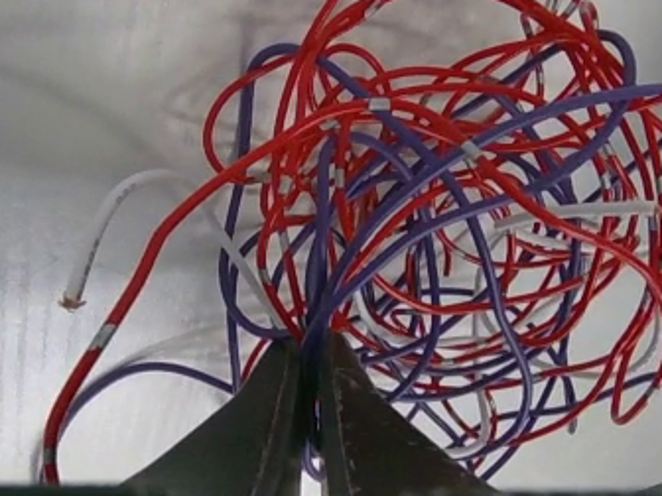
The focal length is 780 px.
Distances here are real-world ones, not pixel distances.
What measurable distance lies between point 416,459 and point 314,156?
0.063 metres

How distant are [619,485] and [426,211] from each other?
0.994ft

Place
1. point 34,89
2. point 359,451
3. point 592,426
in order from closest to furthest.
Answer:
point 359,451, point 34,89, point 592,426

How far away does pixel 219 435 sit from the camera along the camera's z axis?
9.3 centimetres

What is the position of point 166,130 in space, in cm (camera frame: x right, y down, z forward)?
(-3.0, -2.0, 13.4)

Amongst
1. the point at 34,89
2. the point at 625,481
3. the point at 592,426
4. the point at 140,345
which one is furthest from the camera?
the point at 625,481

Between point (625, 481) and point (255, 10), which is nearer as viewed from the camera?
point (255, 10)

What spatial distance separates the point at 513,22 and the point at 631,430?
0.241 m

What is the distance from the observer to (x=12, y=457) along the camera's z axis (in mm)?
159

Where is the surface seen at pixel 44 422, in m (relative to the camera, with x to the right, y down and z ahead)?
(-0.061, 0.037, 0.158)

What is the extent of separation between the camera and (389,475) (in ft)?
0.260

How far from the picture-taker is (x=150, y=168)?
5.39 inches

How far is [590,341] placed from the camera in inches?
10.36

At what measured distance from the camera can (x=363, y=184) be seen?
0.435 ft

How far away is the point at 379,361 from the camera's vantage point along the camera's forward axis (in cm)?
15.5

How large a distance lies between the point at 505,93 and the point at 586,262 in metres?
0.044

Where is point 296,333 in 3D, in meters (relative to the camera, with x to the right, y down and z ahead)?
(-0.007, 0.016, 0.137)

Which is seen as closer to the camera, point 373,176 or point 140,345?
point 373,176

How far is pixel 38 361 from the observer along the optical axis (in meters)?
0.148

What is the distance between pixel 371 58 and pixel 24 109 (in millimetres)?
62

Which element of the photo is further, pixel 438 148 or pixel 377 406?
pixel 438 148

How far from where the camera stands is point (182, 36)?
0.126 meters
